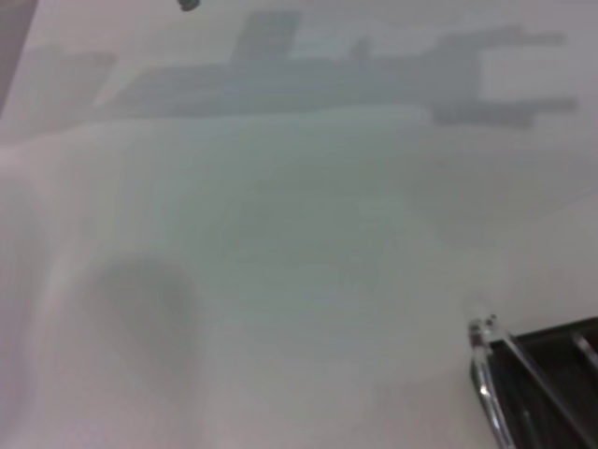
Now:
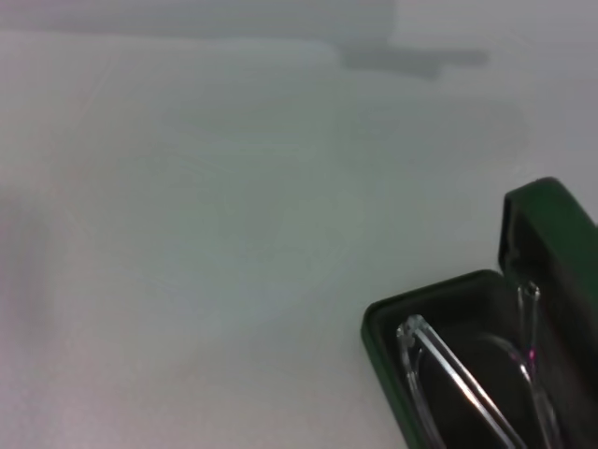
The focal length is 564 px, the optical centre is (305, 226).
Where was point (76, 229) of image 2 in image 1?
[217, 289]
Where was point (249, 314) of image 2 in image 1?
[379, 363]
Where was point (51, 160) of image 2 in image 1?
[191, 229]
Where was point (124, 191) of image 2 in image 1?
[255, 253]
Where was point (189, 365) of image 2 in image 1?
[329, 412]
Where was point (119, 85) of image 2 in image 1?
[242, 159]
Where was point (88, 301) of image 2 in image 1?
[233, 354]
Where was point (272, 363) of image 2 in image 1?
[407, 410]
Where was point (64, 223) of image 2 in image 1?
[207, 284]
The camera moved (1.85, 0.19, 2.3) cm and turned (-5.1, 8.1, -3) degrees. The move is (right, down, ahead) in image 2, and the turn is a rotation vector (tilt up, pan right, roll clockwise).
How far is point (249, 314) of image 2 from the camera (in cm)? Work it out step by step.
Match in image 1: (379, 363)
Lens distortion: small
Corrected for the turn = (379, 363) rotated by (5.1, -8.1, 3) degrees = (292, 311)
Parallax in x = 292 − 249 = 43 px
Pixels from centre = 292 − 305 = -13 px
Depth = (focal length × move right − pixels from centre × move ahead) / parallax = (564 × 1.85 − (-13) × 2.3) / 43 = (1043.4 − (-29.9)) / 43 = 1073.3 / 43 = 25.0 cm
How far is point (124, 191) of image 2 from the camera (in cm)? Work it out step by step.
Match in image 1: (255, 253)
Lens distortion: small
Corrected for the turn = (255, 253) rotated by (5.1, -8.1, 3) degrees = (173, 198)
Parallax in x = 173 − 124 = 49 px
Pixels from centre = 173 − 305 = -132 px
Depth = (focal length × move right − pixels from centre × move ahead) / parallax = (564 × 1.85 − (-132) × 2.3) / 49 = (1043.4 − (-303.6)) / 49 = 1347 / 49 = 27.5 cm
